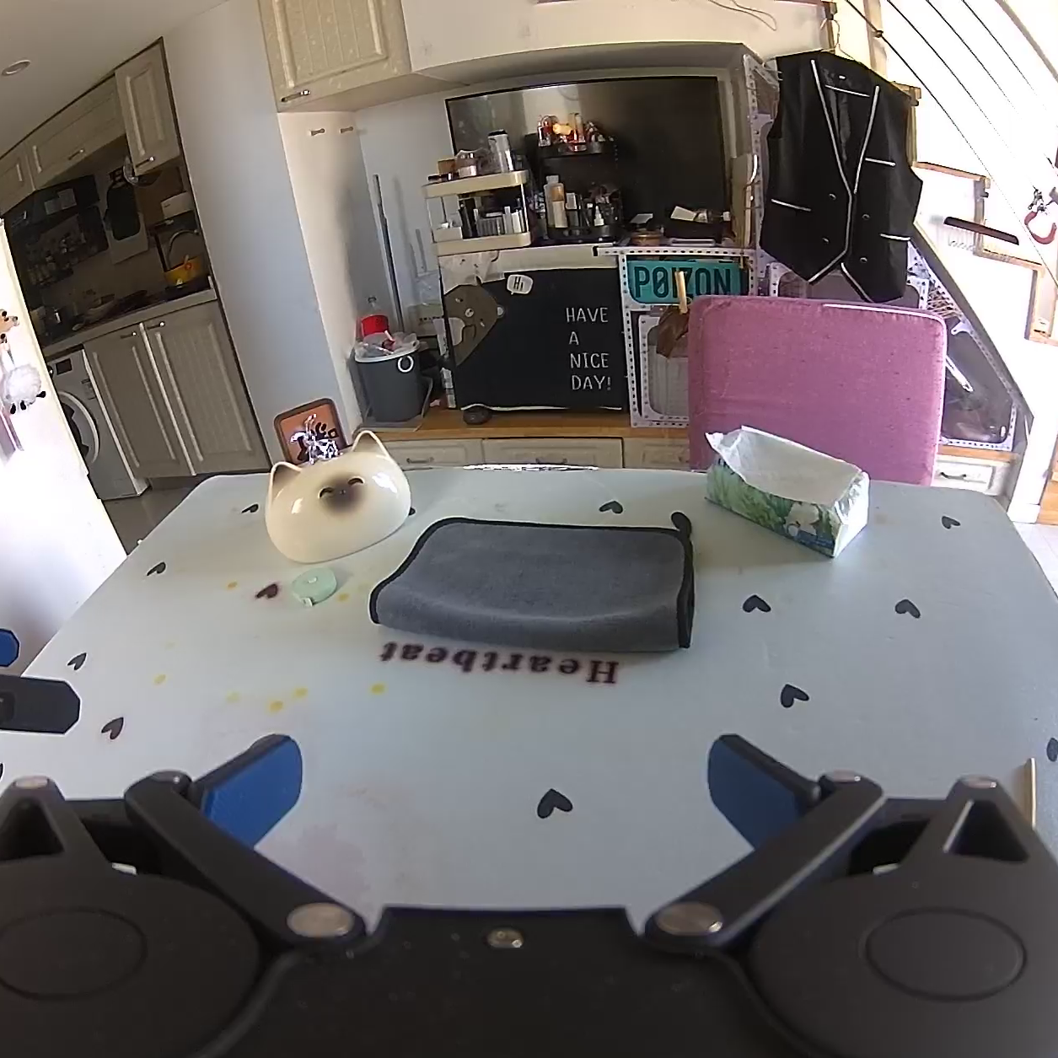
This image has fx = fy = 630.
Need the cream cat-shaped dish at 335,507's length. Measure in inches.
Roughly 6.8 inches at its longest.
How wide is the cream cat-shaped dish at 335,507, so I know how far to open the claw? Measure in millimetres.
I'd say 110 millimetres.
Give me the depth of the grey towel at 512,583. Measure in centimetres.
Its depth is about 61.4 centimetres.
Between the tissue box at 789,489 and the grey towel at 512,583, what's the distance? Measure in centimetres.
My estimate is 29.8 centimetres.
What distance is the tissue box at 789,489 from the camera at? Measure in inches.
Close to 23.1 inches.
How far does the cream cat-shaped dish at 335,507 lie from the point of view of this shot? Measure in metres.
About 0.675 metres.
